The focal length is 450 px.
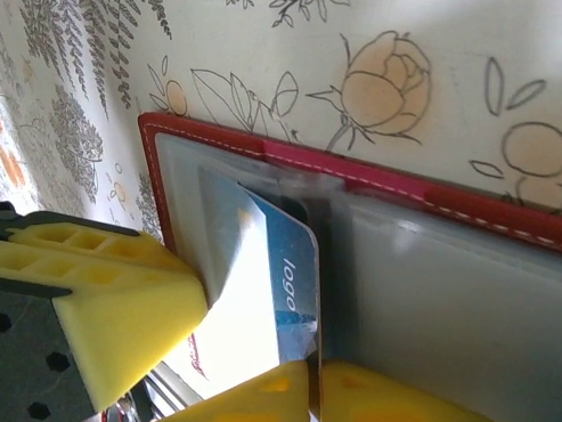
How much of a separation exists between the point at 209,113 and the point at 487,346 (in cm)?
8.5

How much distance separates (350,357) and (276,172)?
43 mm

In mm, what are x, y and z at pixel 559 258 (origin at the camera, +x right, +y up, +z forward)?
(38, -6, 58)

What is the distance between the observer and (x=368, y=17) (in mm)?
71

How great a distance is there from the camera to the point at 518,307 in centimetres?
6.2

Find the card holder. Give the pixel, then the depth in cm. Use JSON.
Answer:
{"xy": [454, 208], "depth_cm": 6.8}

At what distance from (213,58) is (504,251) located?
78 millimetres

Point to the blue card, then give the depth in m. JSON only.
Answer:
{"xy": [290, 282], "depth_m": 0.095}

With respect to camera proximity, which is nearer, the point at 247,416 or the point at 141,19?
the point at 247,416

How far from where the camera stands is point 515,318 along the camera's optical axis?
0.063m

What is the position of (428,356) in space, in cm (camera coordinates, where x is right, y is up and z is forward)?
(2.6, -2.6, 7.8)

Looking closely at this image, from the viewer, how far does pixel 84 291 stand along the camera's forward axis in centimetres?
12.1

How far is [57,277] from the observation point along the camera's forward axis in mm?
125

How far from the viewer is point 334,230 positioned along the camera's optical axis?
86 millimetres

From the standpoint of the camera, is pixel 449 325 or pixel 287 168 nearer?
pixel 449 325

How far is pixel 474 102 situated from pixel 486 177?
1.1 centimetres

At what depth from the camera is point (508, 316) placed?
64 millimetres

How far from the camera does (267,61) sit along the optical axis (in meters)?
0.093

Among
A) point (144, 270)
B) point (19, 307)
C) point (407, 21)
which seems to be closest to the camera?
point (407, 21)
